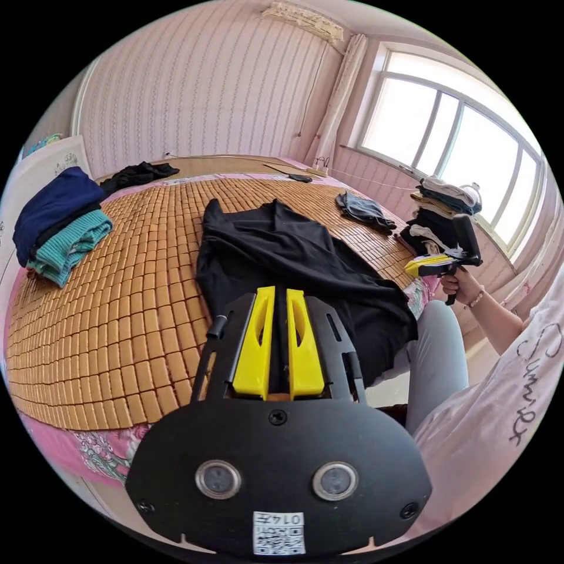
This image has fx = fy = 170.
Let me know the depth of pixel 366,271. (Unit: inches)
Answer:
Close to 14.7 inches.
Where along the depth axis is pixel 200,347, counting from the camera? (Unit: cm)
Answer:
About 20.2 centimetres from the camera.
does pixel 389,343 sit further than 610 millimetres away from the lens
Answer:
No.
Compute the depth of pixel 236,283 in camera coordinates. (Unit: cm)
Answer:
Estimated at 26.8 centimetres.
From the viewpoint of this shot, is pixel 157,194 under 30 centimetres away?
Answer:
No.
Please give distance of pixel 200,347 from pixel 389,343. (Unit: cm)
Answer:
Around 33.4 centimetres.
